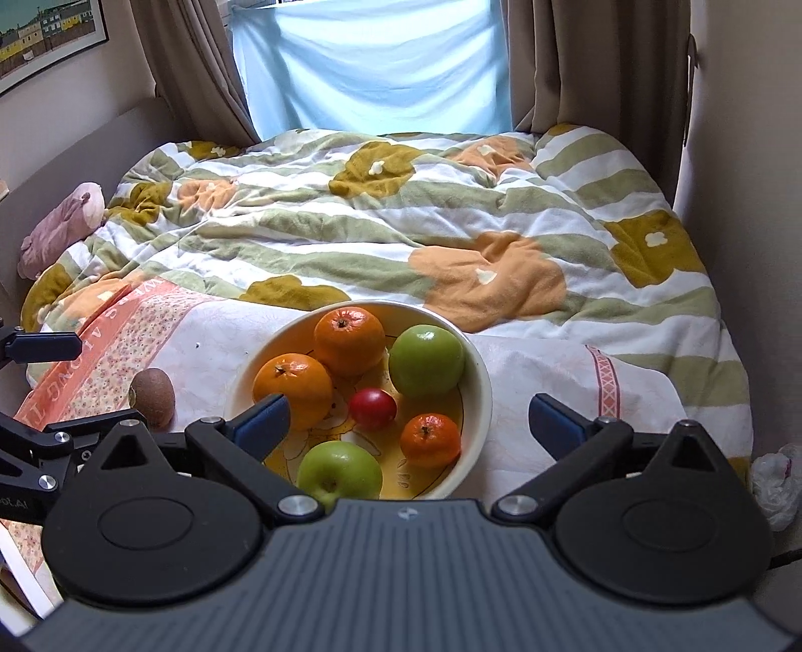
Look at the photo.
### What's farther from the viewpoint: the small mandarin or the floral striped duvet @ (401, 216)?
the floral striped duvet

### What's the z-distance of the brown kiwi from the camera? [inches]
10.9 inches

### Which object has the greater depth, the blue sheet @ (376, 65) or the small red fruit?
the blue sheet

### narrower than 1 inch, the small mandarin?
nope

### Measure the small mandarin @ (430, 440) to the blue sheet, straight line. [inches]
56.9 inches

